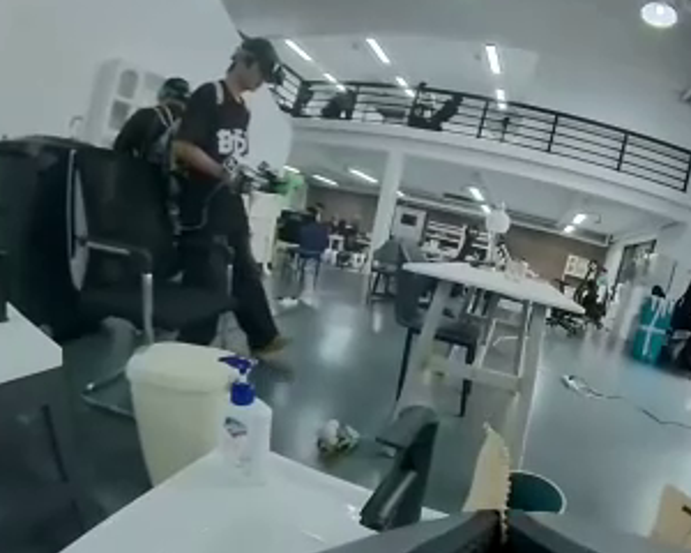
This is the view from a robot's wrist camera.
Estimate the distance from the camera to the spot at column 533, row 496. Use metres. I'd say 0.28 m.
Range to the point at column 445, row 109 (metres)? 5.97 m or so.
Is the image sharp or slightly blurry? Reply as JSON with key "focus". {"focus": "slightly blurry"}
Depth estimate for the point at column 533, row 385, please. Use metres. Approximately 0.97 m.
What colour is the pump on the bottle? Blue
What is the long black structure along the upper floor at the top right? It is a metal railing.
